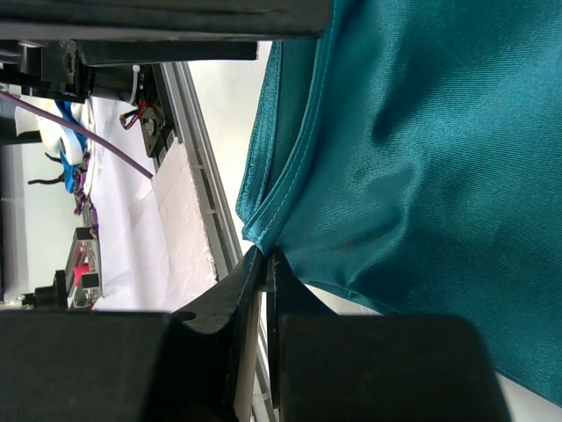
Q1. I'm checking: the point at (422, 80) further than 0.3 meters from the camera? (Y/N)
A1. N

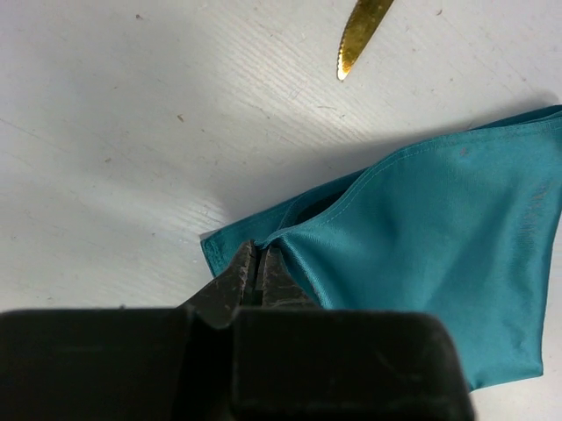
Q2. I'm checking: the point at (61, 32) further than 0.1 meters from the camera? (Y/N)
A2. Y

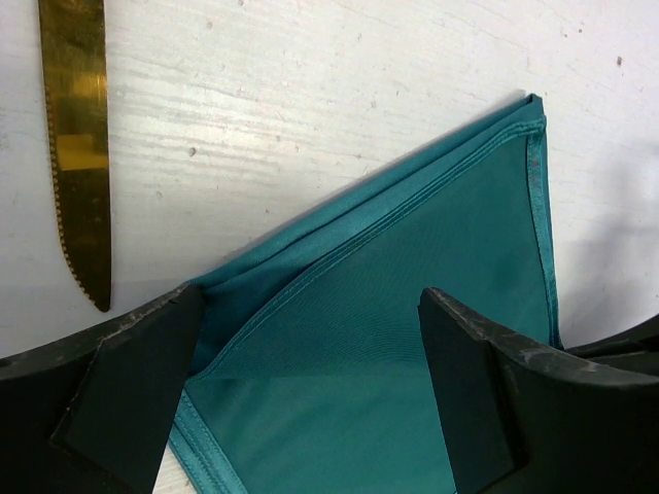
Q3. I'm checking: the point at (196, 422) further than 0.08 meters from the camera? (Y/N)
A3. Y

